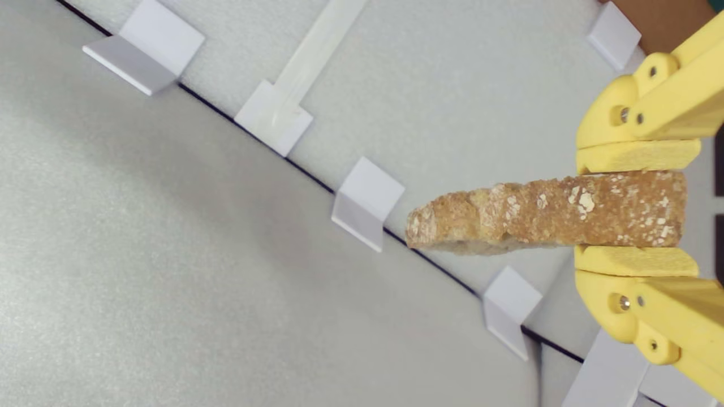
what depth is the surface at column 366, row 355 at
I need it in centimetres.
About 44.0 centimetres
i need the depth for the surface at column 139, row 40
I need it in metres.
About 0.515 metres
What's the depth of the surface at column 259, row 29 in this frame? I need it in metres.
About 0.544 metres
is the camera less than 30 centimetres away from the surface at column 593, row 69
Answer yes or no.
No
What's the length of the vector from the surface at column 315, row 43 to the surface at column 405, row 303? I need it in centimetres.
About 35.9 centimetres
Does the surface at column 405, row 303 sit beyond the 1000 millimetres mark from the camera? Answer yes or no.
No
